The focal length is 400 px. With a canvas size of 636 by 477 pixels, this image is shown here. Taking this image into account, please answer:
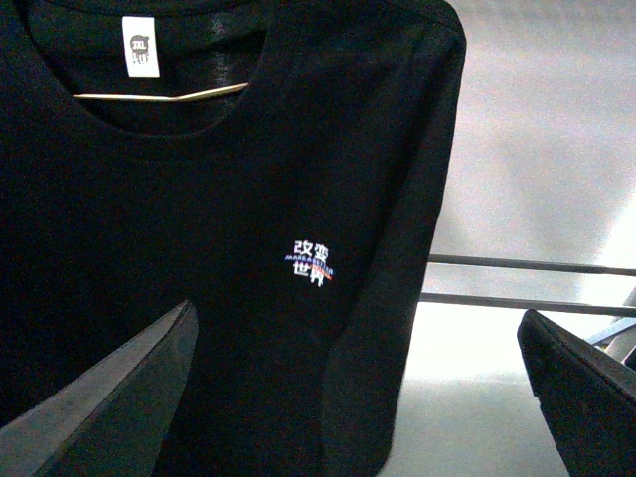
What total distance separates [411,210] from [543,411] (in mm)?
191

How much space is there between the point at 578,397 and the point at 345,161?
0.196m

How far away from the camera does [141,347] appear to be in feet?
0.262

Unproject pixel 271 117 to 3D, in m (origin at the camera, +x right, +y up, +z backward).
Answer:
(-0.027, 0.073, -0.230)

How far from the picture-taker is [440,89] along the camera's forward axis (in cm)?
24.1

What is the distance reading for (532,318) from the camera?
0.312 feet

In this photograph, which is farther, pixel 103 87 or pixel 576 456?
pixel 103 87

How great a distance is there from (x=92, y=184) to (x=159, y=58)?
0.286 ft

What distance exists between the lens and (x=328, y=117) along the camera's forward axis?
24.0cm

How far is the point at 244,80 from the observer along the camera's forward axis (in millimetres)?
232

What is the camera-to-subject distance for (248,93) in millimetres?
219

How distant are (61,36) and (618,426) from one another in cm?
28.9

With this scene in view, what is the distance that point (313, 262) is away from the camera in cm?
29.5

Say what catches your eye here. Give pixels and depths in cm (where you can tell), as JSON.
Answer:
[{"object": "T-shirt", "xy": [199, 247]}, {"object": "thin bar", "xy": [151, 98], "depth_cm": 23.4}]

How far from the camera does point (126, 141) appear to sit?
0.230m

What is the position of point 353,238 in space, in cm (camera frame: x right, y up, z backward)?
(2.6, 0.4, -28.5)
